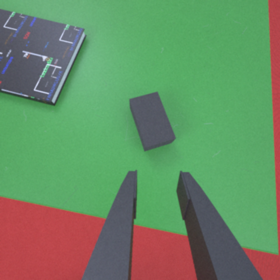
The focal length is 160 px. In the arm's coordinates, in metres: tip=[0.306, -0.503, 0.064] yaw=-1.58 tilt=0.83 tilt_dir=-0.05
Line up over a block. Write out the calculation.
Block: at (151, 121)
Spot straight below the gripper: (146, 181)
Gap right in the image ~ 0.003 m
Gap up in the image ~ 0.067 m
Image right, in the arm's axes = (cos(yaw), sin(yaw)) = (cos(-1.58), sin(-1.58)) = (-0.009, -1.000)
Image up, in the arm's axes = (-sin(yaw), cos(yaw)) = (1.000, -0.009)
Move = gap right * image right + gap up * image up = 0.003 * (-0.009, -1.000) + 0.067 * (1.000, -0.009) = (0.067, -0.004) m
Goal = tip + move = (0.306, -0.503) + (0.067, -0.004) = (0.373, -0.507) m
Length of the move = sqrt(0.067**2 + (-0.004)**2) = 0.067 m
Lined up before the move (within 0.02 m)? 0.067 >= 0.02, so no
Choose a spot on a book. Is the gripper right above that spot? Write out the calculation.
Book: at (36, 56)
Spot straight below the gripper: (146, 181)
Gap right in the image ~ -0.149 m
Gap up in the image ~ 0.160 m
Image right, in the arm's axes = (cos(yaw), sin(yaw)) = (cos(-1.58), sin(-1.58)) = (-0.009, -1.000)
Image up, in the arm's axes = (-sin(yaw), cos(yaw)) = (1.000, -0.009)
Move = gap right * image right + gap up * image up = -0.149 * (-0.009, -1.000) + 0.160 * (1.000, -0.009) = (0.161, 0.148) m
Goal = tip + move = (0.306, -0.503) + (0.161, 0.148) = (0.467, -0.355) m
Length of the move = sqrt(0.161**2 + 0.148**2) = 0.219 m
Lined up (within 0.02 m)? 0.219 >= 0.02, so no
